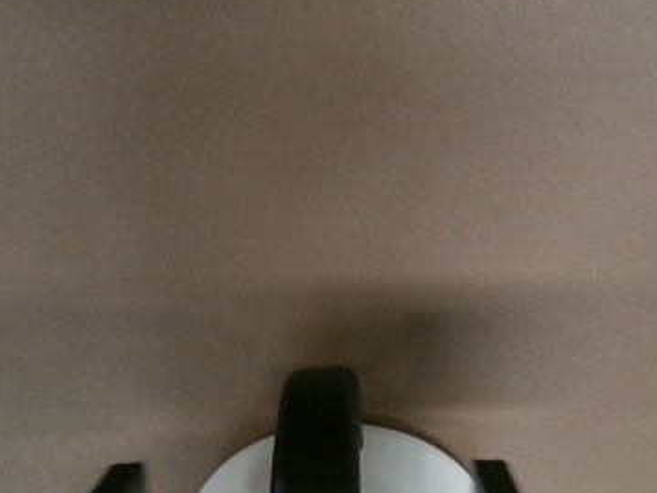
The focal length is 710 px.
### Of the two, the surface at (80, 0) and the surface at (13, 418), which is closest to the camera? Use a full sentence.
Looking at the surface at (80, 0) and the surface at (13, 418), what sits nearer the lens is the surface at (80, 0).

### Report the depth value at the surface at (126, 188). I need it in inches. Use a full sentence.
Measured from the camera, the surface at (126, 188) is 7 inches away.

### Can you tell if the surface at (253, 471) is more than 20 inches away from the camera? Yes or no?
no

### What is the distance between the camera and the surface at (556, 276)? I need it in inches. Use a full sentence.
From the viewpoint of this photo, the surface at (556, 276) is 7 inches away.

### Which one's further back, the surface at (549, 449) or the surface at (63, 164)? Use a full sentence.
Comparing the surface at (549, 449) with the surface at (63, 164), the object at greater depth is the surface at (549, 449).

